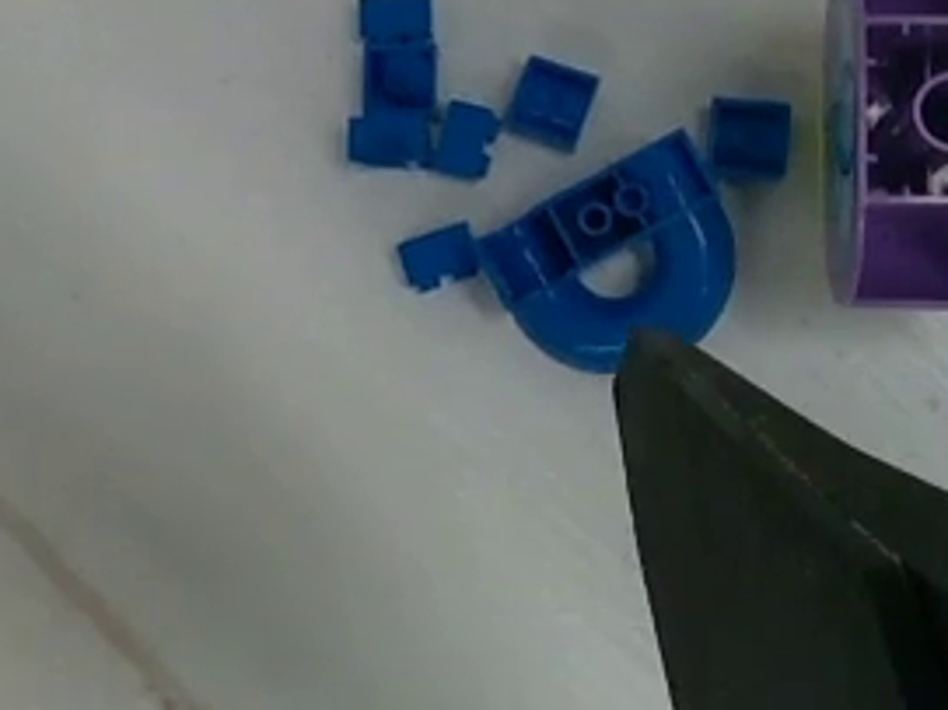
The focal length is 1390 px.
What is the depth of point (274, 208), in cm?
30.7
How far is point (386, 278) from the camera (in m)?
0.30
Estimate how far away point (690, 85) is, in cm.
29.2
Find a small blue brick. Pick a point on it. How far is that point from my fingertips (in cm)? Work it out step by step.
Where the fingertips would meet: pixel (276, 367), depth ≈ 14.9 cm
Small blue brick: pixel (554, 92), depth ≈ 29.1 cm
Ahead = object depth - fingertip depth = 29.1 - 14.9 = 14.2 cm
Right of the fingertips ≈ 5.3 cm
Down from the fingertips ≈ -3.9 cm
Straight-line distance = √(ahead² + right² + down²) = √(14.2² + 5.3² + (-3.9)²) = 15.7 cm
